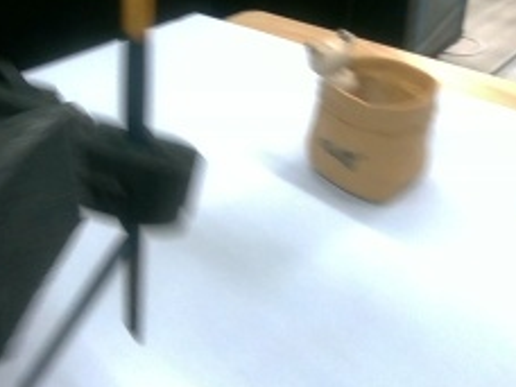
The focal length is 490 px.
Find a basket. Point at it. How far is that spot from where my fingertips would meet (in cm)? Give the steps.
Where the fingertips would meet: at (310, 166), depth: about 11.2 cm
Basket: at (372, 127), depth: about 30.2 cm
Forward = object depth - fingertip depth = 30.2 - 11.2 = 19.0 cm
Right of the fingertips: about 5.3 cm
Down from the fingertips: about -1.3 cm
Straight-line distance = sqrt(forward^2 + right^2 + down^2) = sqrt(19.0^2 + 5.3^2 + (-1.3)^2) = 19.8 cm
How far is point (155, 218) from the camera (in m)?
0.153
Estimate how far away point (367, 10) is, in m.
1.584
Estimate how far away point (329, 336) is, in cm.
25.1
